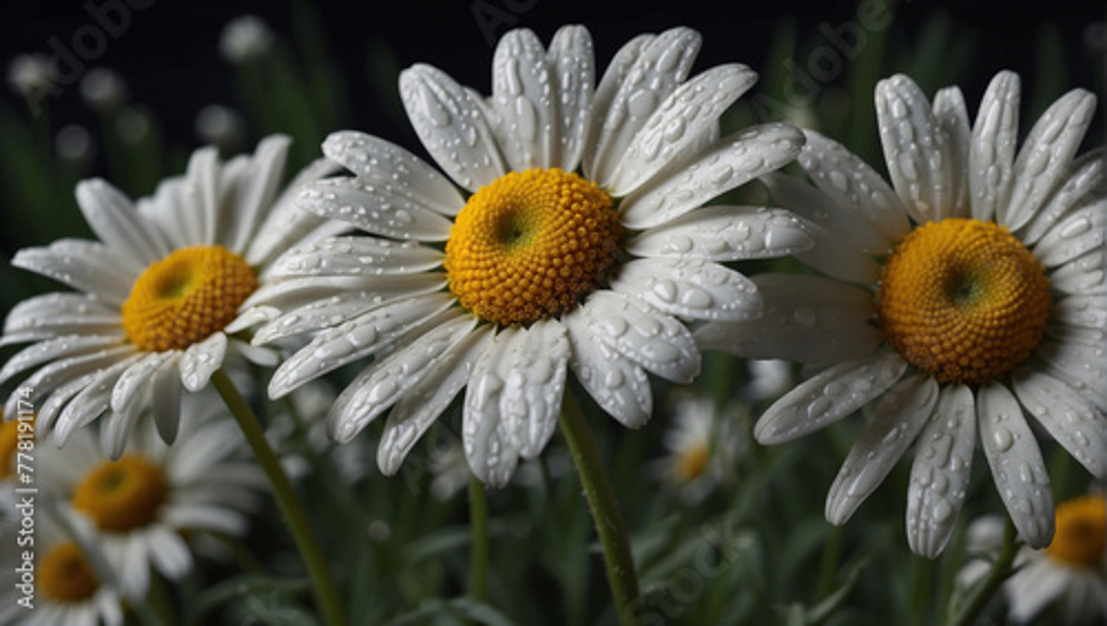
The estimated depth of the white daisy petal at (725, 235) from the camera is 0.17 m.
Checking the surface at (207, 191) against the yellow pollen disc at (530, 246), the one with less depth is the yellow pollen disc at (530, 246).
Relative to the camera, the surface at (388, 332) sits at a depth of 0.17 m.
The surface at (669, 107) is at a depth of 0.18 m.
In camera coordinates, the surface at (1, 481) has a depth of 0.24 m.
The white daisy petal at (725, 235) and the yellow pollen disc at (530, 246) sit about 0.02 m from each other.
